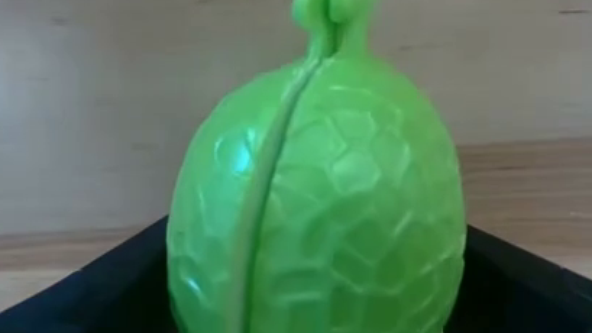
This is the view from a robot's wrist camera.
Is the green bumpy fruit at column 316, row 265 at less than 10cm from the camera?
yep
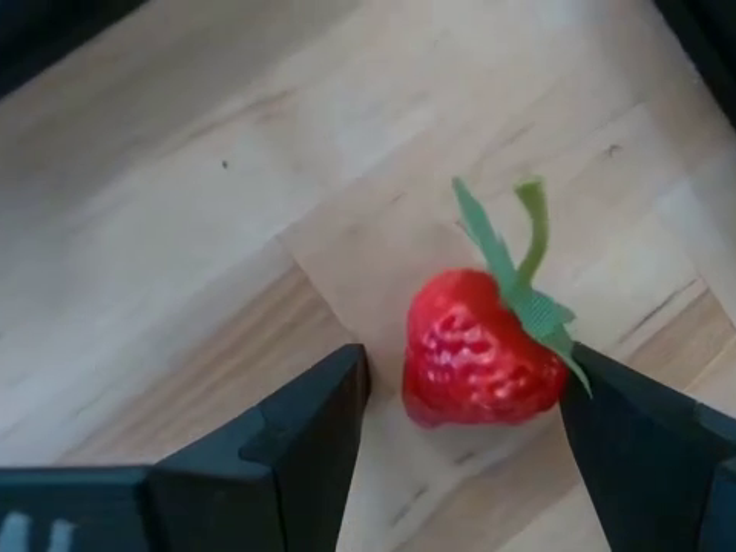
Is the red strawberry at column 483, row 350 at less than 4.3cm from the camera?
nope
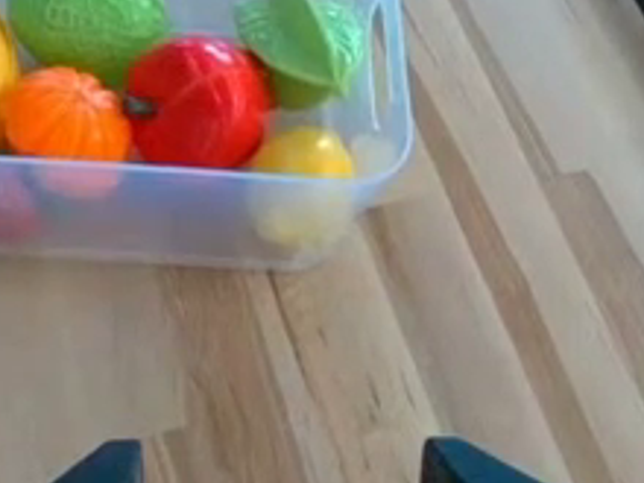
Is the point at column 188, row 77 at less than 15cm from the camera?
nope
